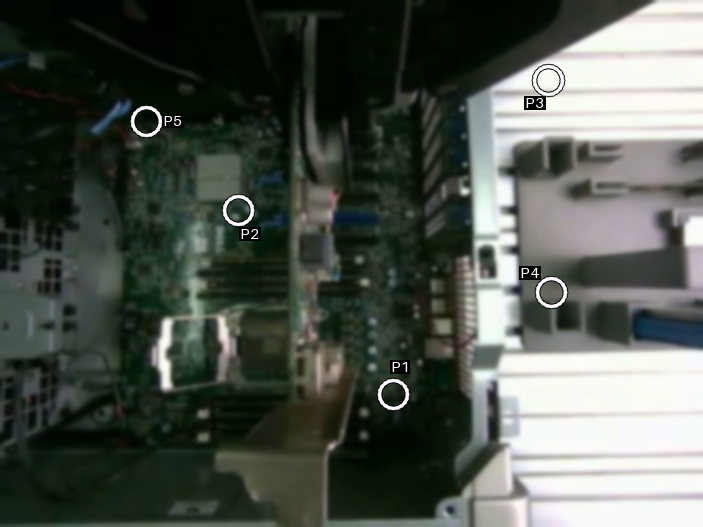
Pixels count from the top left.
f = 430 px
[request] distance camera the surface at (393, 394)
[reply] 15.7 inches.
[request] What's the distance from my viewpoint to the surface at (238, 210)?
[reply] 16.2 inches.
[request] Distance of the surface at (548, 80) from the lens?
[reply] 17.3 inches.
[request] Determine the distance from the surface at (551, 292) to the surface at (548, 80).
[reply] 8.5 inches.
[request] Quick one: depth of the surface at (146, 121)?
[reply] 16.4 inches.
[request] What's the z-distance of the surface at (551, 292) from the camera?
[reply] 16.6 inches.
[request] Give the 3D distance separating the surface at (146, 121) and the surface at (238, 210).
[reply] 5.0 inches.
